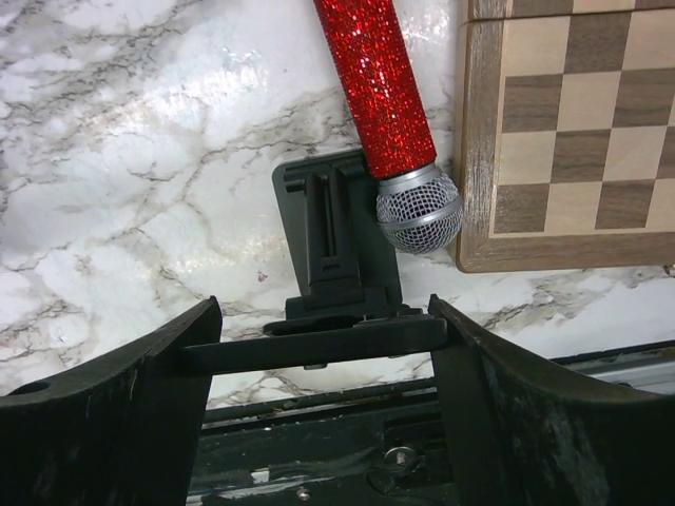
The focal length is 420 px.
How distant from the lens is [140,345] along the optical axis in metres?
0.104

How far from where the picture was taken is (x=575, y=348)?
31.2cm

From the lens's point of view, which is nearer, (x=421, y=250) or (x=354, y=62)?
(x=354, y=62)

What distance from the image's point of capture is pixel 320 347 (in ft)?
0.358

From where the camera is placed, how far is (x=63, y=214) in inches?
11.25

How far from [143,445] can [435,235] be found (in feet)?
0.582

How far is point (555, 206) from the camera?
0.248 metres

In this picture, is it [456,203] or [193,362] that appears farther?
[456,203]

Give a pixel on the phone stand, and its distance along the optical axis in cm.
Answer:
(332, 227), 22.2 cm

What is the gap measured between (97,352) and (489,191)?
315mm

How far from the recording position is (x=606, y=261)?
262mm

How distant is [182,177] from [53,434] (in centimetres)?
23.3

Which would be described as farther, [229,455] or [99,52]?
[229,455]

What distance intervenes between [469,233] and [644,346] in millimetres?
180

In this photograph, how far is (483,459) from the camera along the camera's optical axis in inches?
3.53

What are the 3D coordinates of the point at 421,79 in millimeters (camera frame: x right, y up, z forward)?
(49, 106, 249)

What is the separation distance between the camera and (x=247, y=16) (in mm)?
240

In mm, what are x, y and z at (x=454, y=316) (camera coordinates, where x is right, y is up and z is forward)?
(33, -18, 121)
